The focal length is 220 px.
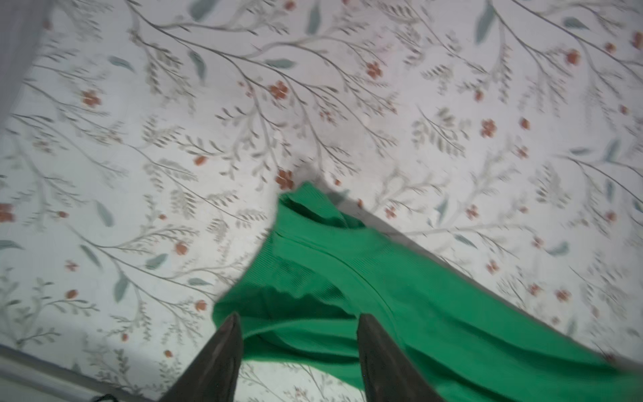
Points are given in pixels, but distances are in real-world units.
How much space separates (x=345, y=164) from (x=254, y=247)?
0.378 ft

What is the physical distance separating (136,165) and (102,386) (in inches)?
8.31

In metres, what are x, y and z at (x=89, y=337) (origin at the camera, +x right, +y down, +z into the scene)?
(-0.205, 0.125, 0.217)

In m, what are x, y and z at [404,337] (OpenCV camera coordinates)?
(0.104, 0.133, 0.230)

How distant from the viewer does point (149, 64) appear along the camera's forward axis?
0.194 m

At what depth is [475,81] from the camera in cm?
21.6

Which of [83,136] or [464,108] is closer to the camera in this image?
[83,136]

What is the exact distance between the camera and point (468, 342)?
0.234 metres

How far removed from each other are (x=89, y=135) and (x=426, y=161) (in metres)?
0.310

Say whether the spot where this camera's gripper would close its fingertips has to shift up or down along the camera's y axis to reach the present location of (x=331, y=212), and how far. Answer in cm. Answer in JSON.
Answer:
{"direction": "up", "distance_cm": 4.0}

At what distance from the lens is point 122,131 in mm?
198

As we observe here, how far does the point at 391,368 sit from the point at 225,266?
186 mm

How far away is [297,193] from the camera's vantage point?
199mm

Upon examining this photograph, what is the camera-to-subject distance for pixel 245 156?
0.209 meters

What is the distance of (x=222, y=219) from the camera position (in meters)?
0.214

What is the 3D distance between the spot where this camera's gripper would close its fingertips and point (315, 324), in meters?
0.143

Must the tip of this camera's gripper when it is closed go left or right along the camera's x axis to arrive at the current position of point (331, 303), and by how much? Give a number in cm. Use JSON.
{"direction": "right", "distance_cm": 2.9}

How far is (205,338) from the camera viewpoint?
22.7 centimetres

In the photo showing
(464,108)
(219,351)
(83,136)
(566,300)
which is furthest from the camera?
(566,300)

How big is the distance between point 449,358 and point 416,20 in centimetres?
31.2

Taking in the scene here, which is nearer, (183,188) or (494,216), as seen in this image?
(183,188)

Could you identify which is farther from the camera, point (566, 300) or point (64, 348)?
point (566, 300)

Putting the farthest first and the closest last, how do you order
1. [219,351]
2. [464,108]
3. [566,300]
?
[566,300]
[464,108]
[219,351]

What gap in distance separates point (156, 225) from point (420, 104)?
271 mm

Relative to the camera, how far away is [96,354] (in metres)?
0.219

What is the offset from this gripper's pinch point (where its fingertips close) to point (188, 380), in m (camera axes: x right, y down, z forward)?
(-0.030, -0.005, -0.033)

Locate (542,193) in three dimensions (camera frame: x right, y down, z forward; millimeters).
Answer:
(252, -6, 235)
